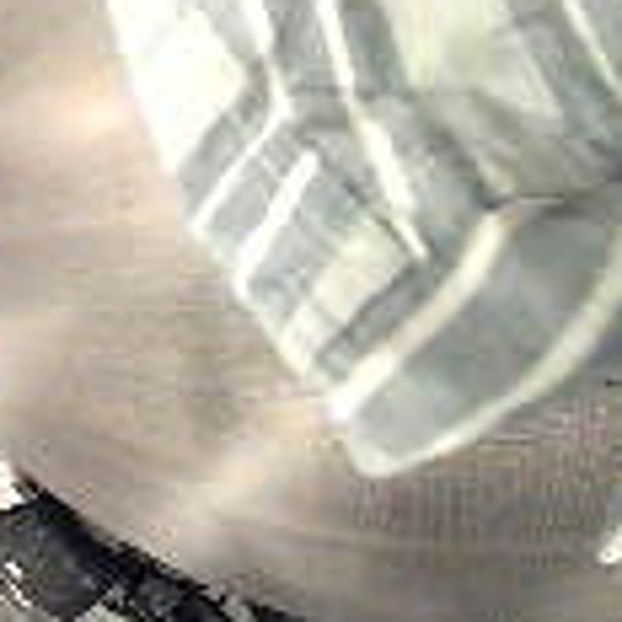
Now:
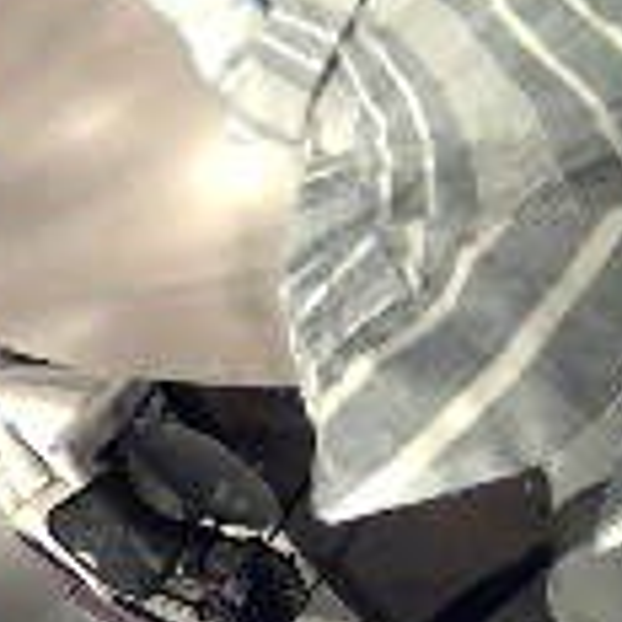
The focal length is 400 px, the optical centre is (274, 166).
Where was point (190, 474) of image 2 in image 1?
hidden
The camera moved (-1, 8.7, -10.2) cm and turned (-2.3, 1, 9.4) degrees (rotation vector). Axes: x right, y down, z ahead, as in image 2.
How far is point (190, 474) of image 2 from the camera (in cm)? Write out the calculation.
Same point in image 1: hidden, so can't triangulate
Depth ~ 103.0 cm
